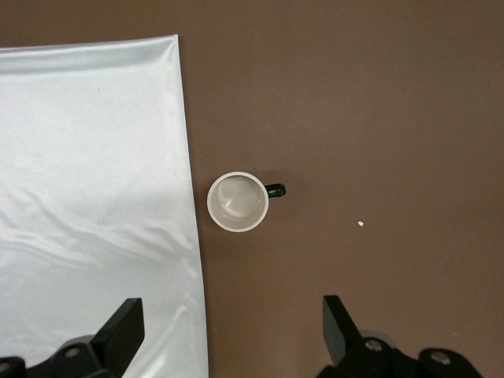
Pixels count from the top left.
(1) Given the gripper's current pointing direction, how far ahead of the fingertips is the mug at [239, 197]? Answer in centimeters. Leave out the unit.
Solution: 39.6
